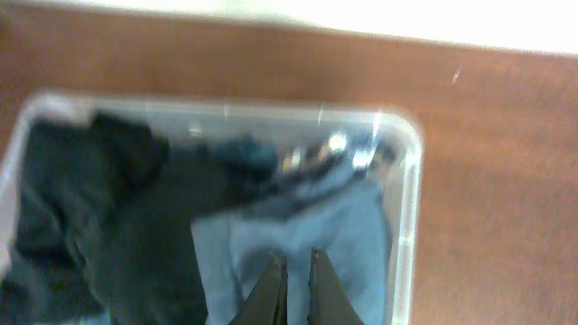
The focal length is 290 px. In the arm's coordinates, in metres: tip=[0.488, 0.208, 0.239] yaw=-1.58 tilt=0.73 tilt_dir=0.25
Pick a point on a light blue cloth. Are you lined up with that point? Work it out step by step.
Light blue cloth: pixel (302, 229)
Going straight down, the gripper lands at: (336, 250)
Offset right in the image ≈ -0.015 m
Offset up in the image ≈ 0.018 m
Image right, in the arm's axes = (cos(yaw), sin(yaw)) = (cos(-1.58), sin(-1.58)) = (-0.009, -1.000)
Image up, in the arm's axes = (-sin(yaw), cos(yaw)) = (1.000, -0.009)
Move = offset right * image right + offset up * image up = -0.015 * (-0.009, -1.000) + 0.018 * (1.000, -0.009) = (0.018, 0.015) m
New position = tip + move = (0.488, 0.208) + (0.018, 0.015) = (0.506, 0.223) m
Length of the move = sqrt(0.018^2 + 0.015^2) = 0.023 m
Lined up (within 0.02 m)? 0.023 >= 0.02, so no
